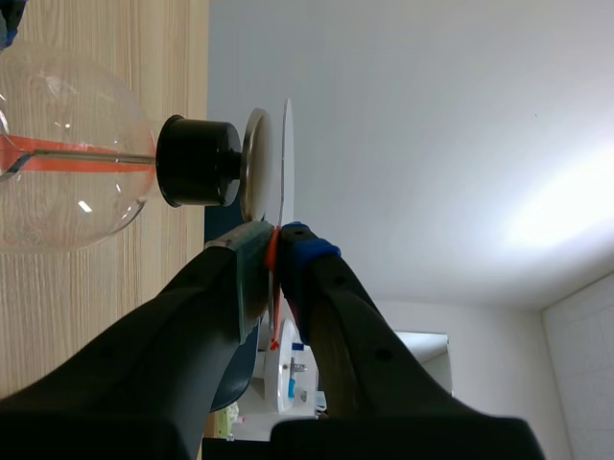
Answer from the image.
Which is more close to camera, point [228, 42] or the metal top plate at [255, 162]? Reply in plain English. It's the metal top plate at [255, 162].
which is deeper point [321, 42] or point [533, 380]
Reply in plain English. Point [533, 380].
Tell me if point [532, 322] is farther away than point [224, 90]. Yes.
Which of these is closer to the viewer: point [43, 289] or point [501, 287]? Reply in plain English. Point [43, 289] is closer.
